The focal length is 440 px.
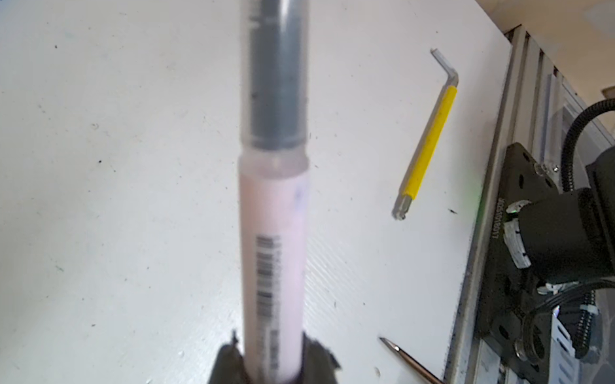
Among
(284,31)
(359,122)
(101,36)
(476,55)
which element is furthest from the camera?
(476,55)

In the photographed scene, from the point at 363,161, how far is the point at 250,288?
0.251 metres

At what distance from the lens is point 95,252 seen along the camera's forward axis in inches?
7.77

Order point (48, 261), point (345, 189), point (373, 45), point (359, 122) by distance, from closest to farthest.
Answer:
point (48, 261), point (345, 189), point (359, 122), point (373, 45)

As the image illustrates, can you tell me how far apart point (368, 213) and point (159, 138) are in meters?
0.151

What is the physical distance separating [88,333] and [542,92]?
54.3 cm

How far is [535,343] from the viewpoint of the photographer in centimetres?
36.0

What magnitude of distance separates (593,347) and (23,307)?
0.443 m

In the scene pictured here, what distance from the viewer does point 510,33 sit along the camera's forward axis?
1.925 feet

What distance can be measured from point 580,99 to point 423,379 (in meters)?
0.485

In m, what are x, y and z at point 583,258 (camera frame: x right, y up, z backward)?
(0.196, -0.041, -0.341)

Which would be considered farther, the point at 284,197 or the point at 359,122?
the point at 359,122

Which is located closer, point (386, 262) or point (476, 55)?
point (386, 262)

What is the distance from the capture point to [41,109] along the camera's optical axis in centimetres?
19.5

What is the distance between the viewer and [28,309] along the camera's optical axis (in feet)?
0.582

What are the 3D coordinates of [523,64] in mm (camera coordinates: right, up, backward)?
(261, 148, -539)

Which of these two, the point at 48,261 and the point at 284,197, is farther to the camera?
the point at 48,261

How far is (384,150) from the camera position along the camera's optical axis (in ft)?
1.106

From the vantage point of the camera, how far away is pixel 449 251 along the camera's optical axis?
1.150 ft

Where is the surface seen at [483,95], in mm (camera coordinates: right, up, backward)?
(178, 95, -455)

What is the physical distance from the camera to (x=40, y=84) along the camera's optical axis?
7.77 inches

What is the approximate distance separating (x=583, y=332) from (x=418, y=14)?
0.303m

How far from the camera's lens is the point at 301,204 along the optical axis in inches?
2.84
